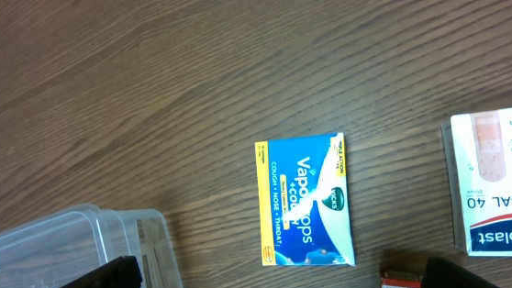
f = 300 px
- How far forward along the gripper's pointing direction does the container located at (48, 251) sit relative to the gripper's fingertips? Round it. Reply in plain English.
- Projected onto the approach axis, the distance from the fingertips to the container located at (48, 251) comes to 22 centimetres.
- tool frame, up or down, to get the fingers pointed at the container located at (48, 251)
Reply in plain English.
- For pointing at the container located at (48, 251), the required vertical shift in the end effector's frame is down.
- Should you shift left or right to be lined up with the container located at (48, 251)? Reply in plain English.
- To grasp the container located at (48, 251), the jaws have to slide left.
